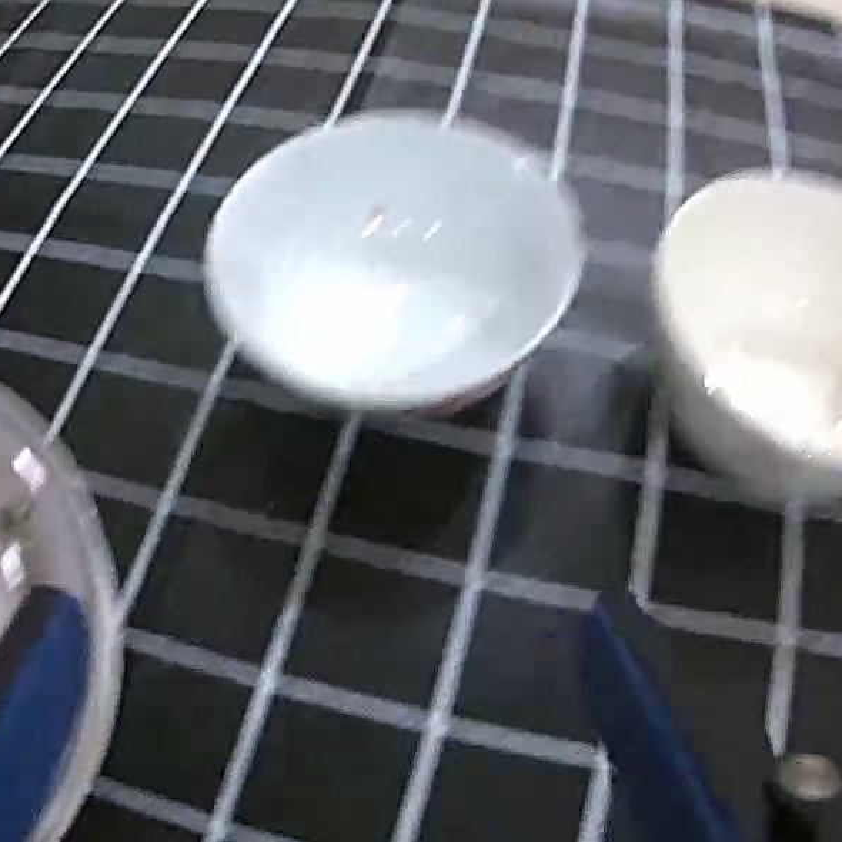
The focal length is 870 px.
Input: which direction does the white bowl near (394, 277) need to be dragged to reach the cream bowl near (815, 334), right or left?
Output: Right.
Input: Is the width of the white bowl near (394, 277) under 0.2 m?
Output: Yes.
